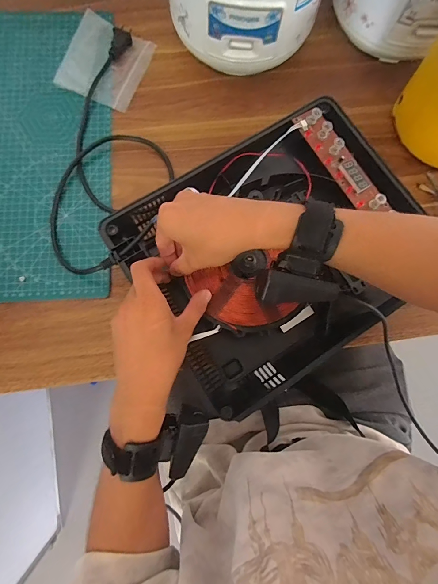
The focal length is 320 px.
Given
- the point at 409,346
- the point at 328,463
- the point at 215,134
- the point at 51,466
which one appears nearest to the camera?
the point at 328,463

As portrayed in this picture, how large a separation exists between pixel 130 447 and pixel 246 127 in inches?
17.09

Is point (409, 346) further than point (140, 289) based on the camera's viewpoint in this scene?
Yes

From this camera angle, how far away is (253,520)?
0.878ft

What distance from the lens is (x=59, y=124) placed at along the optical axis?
457mm

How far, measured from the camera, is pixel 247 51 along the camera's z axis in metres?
0.43

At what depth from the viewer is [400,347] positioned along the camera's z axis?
0.58 metres

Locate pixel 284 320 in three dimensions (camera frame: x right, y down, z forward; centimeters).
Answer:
(7.3, 3.2, 35.6)

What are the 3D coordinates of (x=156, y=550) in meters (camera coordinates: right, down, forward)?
(-0.060, 0.247, 0.299)

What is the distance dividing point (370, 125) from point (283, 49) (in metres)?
0.16

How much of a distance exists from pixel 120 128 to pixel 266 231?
326mm

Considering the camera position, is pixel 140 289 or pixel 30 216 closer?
pixel 140 289

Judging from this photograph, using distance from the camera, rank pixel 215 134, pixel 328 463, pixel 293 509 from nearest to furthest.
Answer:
pixel 293 509 < pixel 328 463 < pixel 215 134

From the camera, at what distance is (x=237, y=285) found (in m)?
0.36

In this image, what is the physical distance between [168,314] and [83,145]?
30.2cm

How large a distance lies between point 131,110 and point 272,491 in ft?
1.69

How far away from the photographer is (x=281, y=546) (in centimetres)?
23.5

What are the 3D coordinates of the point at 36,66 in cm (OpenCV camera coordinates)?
(-26.7, -32.9, 47.8)

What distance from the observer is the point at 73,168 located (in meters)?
0.44

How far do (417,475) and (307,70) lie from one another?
54.7 centimetres

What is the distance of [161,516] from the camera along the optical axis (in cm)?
31.7

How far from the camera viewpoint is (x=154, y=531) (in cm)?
29.8

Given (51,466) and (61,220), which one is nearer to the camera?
(61,220)
